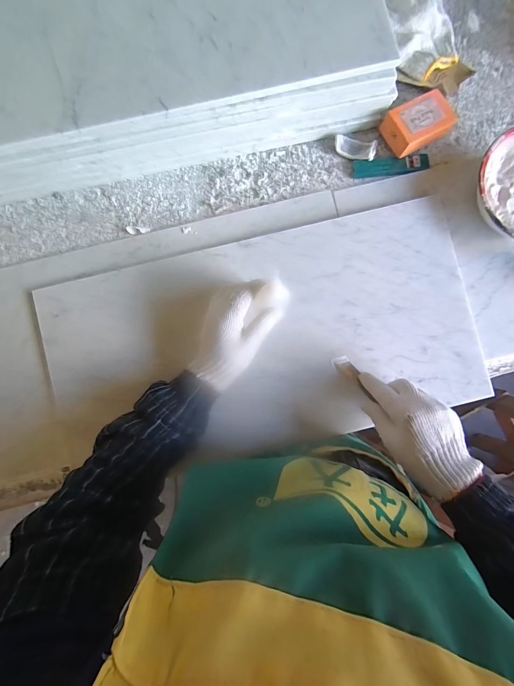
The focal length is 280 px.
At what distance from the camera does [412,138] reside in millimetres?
403

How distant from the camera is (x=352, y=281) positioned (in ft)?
1.34

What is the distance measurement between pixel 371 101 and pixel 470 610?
1.805 feet

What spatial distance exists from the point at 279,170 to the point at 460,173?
27.7cm

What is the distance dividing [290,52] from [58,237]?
40.6 centimetres

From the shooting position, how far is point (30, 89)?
341 millimetres

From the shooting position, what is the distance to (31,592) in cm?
20.1

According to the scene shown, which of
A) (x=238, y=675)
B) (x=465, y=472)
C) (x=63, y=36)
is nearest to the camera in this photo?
(x=238, y=675)

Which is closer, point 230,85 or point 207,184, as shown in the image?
point 230,85

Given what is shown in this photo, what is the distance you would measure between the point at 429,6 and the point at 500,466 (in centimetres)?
133.9

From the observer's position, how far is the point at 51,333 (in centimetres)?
39.9

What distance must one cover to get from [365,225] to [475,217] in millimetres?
172

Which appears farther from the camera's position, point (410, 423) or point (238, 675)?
point (410, 423)

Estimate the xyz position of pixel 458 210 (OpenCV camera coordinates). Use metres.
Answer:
(0.303, -0.200, 0.425)

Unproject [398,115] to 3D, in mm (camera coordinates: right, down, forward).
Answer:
(202, -326, 405)

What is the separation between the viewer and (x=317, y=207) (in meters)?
0.43

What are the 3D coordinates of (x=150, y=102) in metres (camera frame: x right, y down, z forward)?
(-0.131, -0.297, 0.349)

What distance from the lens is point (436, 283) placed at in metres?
0.41

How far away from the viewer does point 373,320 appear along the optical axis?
40.5 centimetres

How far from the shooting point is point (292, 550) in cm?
18.5

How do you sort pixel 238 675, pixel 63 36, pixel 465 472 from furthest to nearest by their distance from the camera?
1. pixel 63 36
2. pixel 465 472
3. pixel 238 675

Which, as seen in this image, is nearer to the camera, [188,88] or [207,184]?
[188,88]

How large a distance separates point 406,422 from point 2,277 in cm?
57.3
